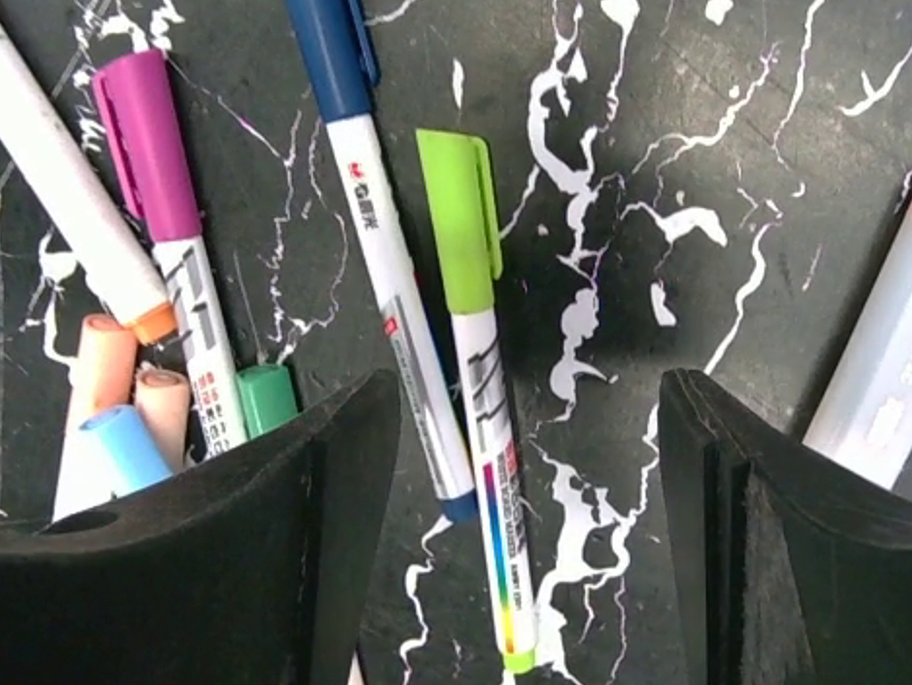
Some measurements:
the green pen cap at (x=454, y=160) width estimate (m): 0.015
the green pen cap at (x=454, y=160) max extent (m): 0.040
range to the green pen cap at (x=454, y=160) (m): 0.165
